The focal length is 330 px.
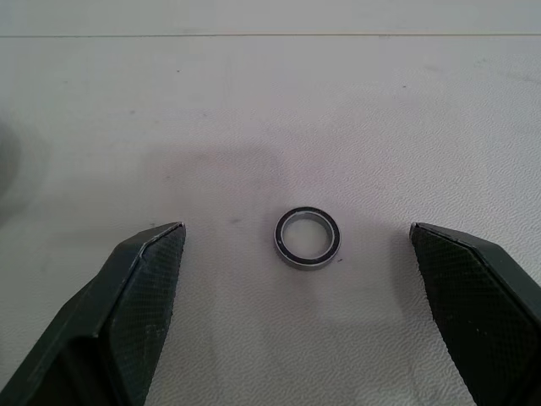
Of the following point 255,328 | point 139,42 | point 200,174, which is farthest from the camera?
point 139,42

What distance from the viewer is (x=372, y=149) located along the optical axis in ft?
0.404

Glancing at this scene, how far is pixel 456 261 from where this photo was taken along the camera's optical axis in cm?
7.6

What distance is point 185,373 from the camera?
0.281ft

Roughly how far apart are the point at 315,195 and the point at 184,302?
54 mm

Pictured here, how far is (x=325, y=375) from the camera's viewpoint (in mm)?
86

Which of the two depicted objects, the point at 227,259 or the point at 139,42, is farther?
the point at 139,42

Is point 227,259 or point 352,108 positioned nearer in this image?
point 227,259

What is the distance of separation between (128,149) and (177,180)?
0.025 meters

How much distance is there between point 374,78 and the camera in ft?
0.469

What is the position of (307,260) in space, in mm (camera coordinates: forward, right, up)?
(99, 12, -17)

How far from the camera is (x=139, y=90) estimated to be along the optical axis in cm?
14.1

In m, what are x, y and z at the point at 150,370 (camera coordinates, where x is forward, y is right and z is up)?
(0.072, -0.025, -0.036)

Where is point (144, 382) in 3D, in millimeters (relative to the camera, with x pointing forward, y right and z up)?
(68, -25, -37)

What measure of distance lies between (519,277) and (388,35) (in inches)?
5.32

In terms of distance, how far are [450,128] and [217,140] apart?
0.298 feet

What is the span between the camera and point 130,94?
0.140m

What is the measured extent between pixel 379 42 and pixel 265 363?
14.7 cm

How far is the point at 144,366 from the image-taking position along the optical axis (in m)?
0.068

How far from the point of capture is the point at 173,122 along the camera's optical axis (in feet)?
0.431

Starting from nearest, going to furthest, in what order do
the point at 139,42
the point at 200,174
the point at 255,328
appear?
1. the point at 255,328
2. the point at 200,174
3. the point at 139,42

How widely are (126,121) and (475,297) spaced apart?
0.130 m
